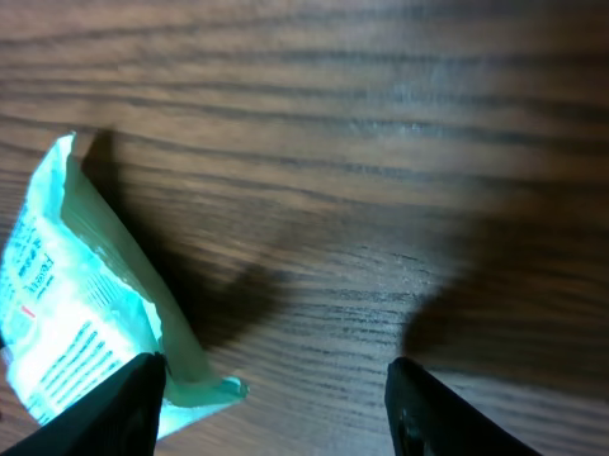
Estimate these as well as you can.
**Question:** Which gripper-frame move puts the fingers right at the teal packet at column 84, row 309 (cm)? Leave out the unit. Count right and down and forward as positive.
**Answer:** -5, -1, +2

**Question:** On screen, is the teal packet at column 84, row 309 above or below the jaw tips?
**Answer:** above

